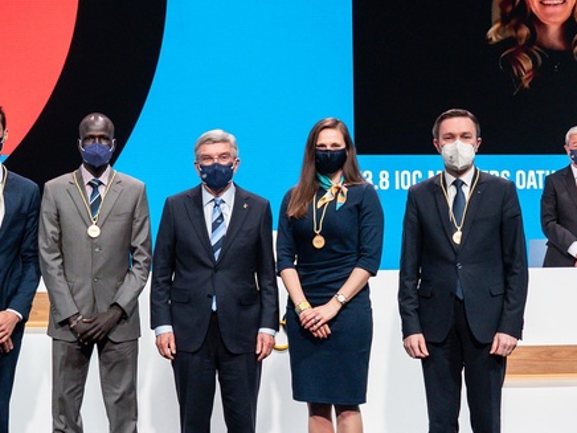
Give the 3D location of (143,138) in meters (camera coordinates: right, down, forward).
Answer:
(-1.23, -0.66, 8.22)

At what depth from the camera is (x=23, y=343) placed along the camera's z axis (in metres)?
4.45

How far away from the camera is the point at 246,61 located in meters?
8.30

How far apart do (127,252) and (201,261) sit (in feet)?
1.06

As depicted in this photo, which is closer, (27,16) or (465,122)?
(465,122)

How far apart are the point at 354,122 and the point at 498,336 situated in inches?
191

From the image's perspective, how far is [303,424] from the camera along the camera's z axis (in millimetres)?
4480

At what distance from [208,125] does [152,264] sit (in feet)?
14.8

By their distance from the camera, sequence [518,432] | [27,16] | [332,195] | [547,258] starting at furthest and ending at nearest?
[27,16], [547,258], [518,432], [332,195]

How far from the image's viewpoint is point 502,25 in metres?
8.60

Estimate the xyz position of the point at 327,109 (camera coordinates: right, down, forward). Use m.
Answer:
(0.33, -0.92, 8.39)

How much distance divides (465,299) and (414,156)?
4821 millimetres

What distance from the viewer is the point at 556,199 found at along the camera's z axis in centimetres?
596

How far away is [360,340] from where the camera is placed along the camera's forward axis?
3.76 m

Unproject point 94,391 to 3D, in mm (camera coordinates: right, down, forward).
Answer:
(-893, 805, 4410)

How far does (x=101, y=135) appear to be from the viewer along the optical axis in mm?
3801

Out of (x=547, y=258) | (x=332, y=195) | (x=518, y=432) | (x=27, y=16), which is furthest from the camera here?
(x=27, y=16)

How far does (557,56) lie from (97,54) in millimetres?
4005

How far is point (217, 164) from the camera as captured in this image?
12.4 feet

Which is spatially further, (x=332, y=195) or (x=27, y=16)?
(x=27, y=16)

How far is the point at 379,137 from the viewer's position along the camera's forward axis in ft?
27.6

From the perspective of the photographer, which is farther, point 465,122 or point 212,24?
point 212,24

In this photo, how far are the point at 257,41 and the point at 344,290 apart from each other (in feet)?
16.2
